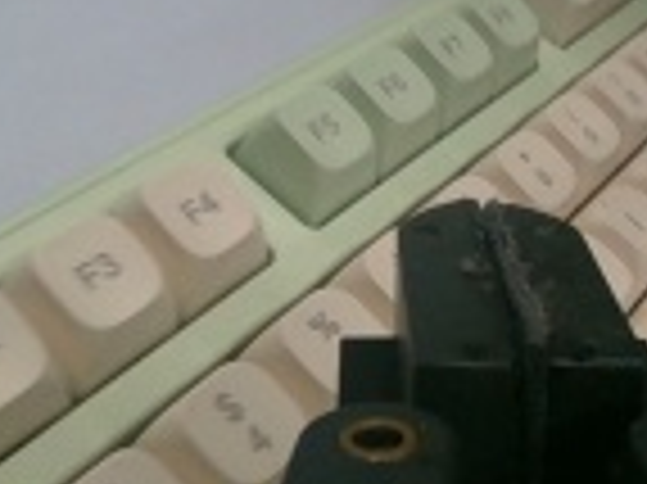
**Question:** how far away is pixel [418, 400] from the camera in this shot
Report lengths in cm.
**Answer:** 8.1

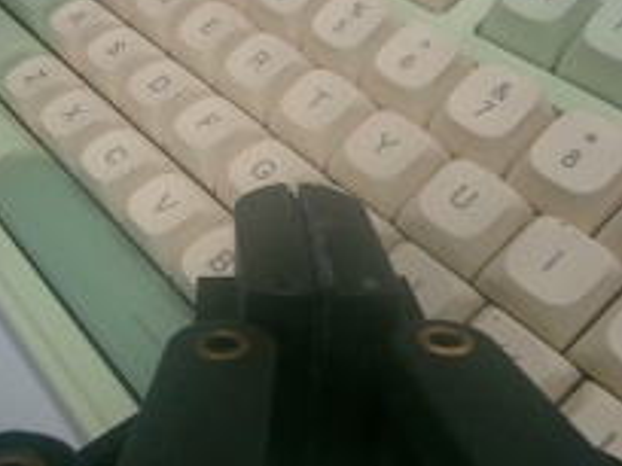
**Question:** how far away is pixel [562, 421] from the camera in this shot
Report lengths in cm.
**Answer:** 6.3

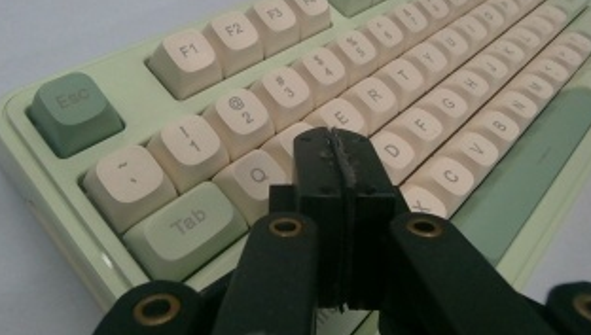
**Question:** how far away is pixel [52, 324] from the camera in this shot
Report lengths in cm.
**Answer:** 11.1

